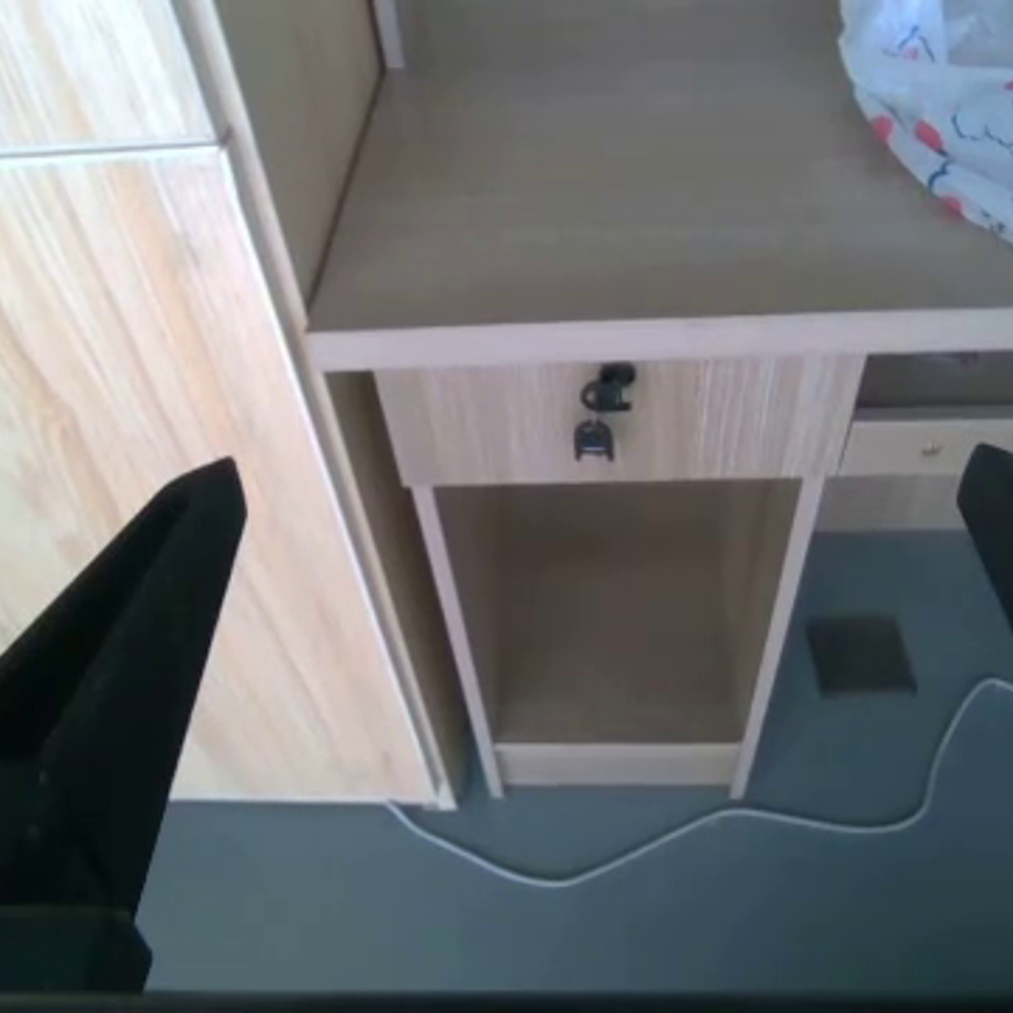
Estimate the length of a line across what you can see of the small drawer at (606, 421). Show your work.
True size ≈ 27.7 cm
Opposite edges: (391, 428), (849, 415)
Size in the image = sqrt((849 - 391)^2 + (428 - 415)^2) = 458 px
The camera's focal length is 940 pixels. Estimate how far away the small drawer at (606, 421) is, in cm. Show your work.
Distance = focal length * true size / size in the image = 940 * 27.7 / 458 = 56.9 cm
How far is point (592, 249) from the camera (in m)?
0.543
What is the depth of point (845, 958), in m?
0.934
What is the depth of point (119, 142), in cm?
42.3
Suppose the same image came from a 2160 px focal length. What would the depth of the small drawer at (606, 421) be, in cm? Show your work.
Distance = focal length * true size / size in the image = 2160 * 27.7 / 458 = 130.6 cm
